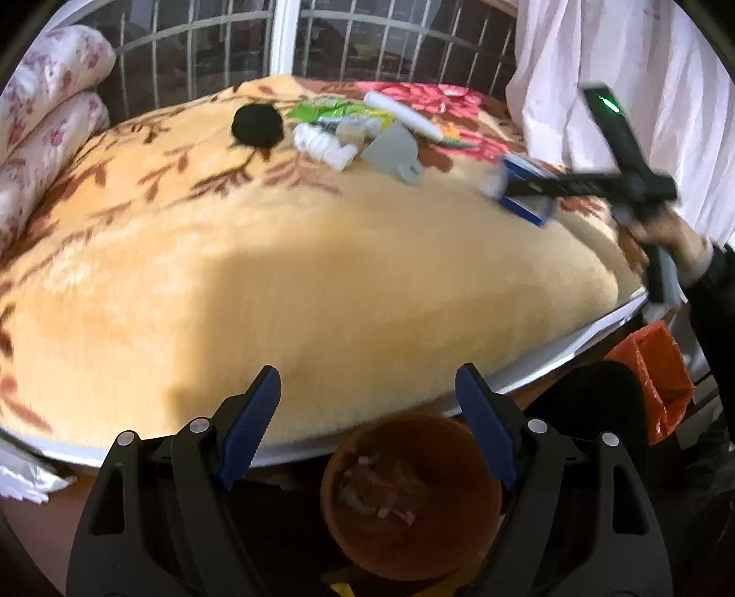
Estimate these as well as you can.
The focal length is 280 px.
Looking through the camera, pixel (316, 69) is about 59.6 cm away.
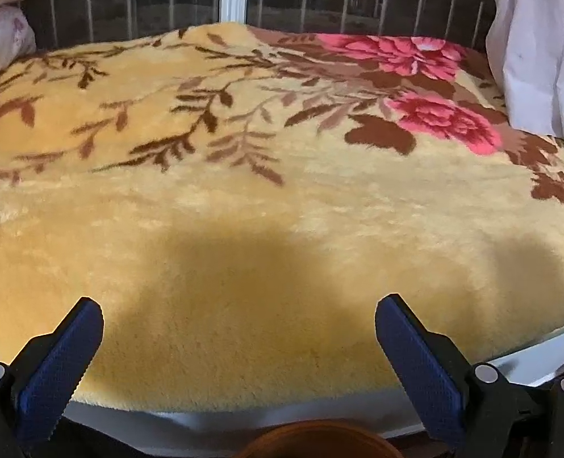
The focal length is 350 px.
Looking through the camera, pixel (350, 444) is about 37.0 cm away.
